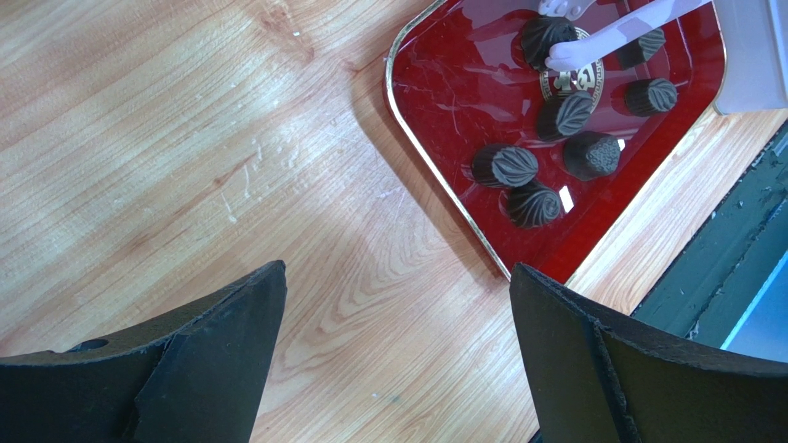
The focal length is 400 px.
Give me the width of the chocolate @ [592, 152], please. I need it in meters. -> Around 0.033m
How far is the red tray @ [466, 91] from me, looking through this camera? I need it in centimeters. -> Around 20.7cm
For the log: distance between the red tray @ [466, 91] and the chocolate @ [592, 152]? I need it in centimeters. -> Around 8.8cm
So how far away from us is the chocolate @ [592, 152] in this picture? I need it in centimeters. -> Around 23.4cm
